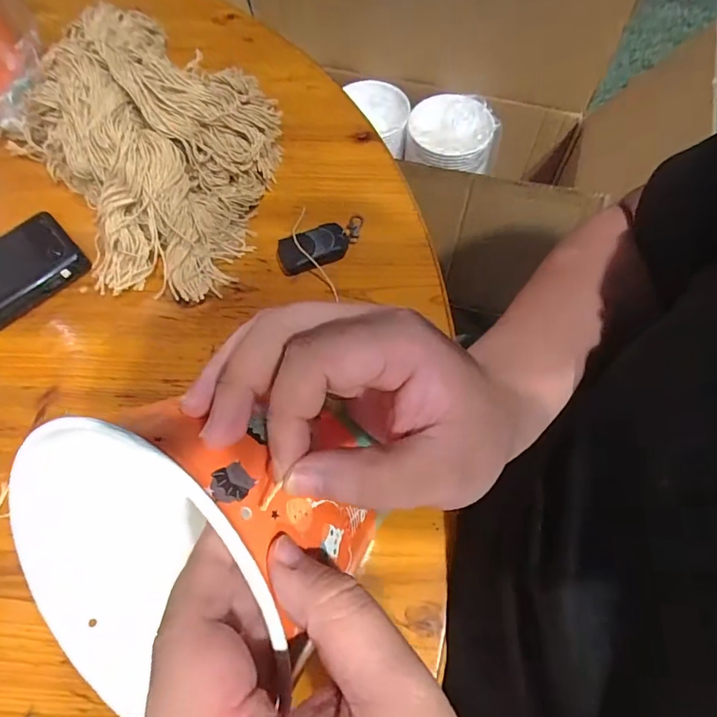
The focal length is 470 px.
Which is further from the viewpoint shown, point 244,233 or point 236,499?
point 244,233

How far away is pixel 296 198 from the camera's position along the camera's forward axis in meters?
0.46

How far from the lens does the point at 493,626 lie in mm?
318

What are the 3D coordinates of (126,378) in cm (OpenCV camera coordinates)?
(-19.3, 1.7, 39.5)

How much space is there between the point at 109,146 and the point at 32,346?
18.3cm

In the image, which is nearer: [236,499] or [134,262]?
[236,499]

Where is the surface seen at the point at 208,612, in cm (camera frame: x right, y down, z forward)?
(-4.4, 7.4, 13.8)

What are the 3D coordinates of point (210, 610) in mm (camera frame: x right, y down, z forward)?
(-43, 74, 139)

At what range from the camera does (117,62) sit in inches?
15.83

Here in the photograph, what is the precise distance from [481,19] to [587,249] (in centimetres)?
81.7

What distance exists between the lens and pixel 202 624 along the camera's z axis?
5.29 inches

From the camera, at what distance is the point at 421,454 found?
182mm

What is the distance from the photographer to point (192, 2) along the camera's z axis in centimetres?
57.8

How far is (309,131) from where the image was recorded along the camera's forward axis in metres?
0.50

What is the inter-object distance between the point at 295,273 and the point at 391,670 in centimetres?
34.2

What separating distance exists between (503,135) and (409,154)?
19.3cm

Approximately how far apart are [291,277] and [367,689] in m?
0.35

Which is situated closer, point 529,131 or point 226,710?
point 226,710

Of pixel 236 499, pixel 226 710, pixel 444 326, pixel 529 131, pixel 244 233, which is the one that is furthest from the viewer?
pixel 529 131

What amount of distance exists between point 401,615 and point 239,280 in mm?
300

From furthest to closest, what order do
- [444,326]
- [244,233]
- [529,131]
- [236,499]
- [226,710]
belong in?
[529,131] > [244,233] > [444,326] > [236,499] > [226,710]

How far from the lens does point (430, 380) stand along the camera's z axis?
187 millimetres

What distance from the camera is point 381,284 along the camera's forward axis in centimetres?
42.5
